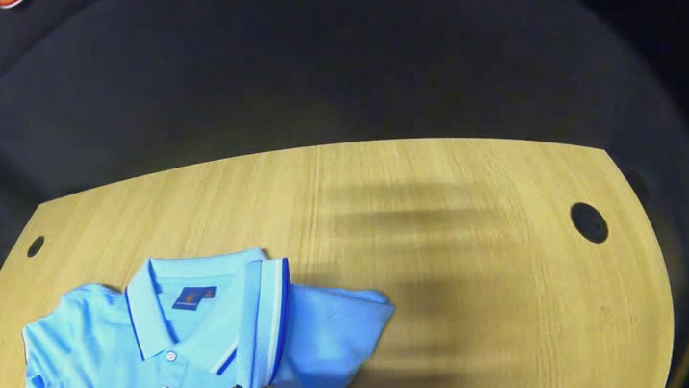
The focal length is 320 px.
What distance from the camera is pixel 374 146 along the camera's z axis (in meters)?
0.367

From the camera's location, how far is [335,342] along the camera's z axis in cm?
18.6

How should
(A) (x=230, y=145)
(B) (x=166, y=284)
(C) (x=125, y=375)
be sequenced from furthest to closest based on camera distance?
(A) (x=230, y=145) > (B) (x=166, y=284) > (C) (x=125, y=375)

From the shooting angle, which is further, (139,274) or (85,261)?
(85,261)

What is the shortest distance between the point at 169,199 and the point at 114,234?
3.78 inches

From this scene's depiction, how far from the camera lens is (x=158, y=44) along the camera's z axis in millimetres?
224

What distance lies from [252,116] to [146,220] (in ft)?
0.662

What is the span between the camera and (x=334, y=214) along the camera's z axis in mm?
299

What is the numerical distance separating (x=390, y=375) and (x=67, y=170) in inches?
22.45

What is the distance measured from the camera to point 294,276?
0.831 feet

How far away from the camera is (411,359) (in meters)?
0.187

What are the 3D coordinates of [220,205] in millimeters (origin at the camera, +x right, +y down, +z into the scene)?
(-139, 12, 331)

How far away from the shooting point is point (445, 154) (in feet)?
1.131

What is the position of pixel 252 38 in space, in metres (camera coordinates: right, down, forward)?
(-0.065, -0.160, 0.236)

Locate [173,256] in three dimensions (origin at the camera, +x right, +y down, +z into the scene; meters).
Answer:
(-0.181, 0.072, 0.286)

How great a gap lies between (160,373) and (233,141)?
1.002 ft

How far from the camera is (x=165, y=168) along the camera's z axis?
0.399 metres

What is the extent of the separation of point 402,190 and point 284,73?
0.557ft

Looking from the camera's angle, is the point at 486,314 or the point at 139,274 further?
the point at 139,274

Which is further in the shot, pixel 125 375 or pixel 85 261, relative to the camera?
pixel 85 261

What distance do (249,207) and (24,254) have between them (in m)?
0.479

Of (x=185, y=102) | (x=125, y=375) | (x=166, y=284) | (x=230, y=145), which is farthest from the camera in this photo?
(x=230, y=145)

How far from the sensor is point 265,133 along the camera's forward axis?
35.4cm
